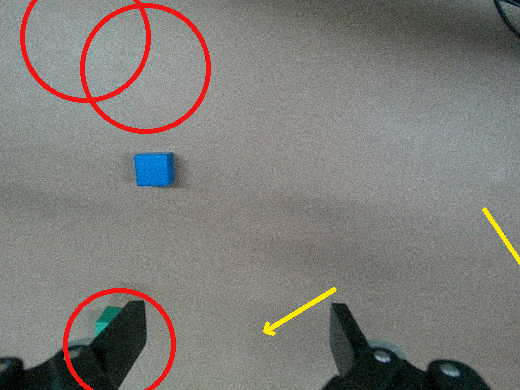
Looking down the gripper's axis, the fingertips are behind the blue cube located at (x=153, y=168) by 33 centimeters.
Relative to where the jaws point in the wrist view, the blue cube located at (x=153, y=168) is 6 centimeters up.
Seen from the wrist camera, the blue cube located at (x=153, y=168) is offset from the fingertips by 15 centimeters left.
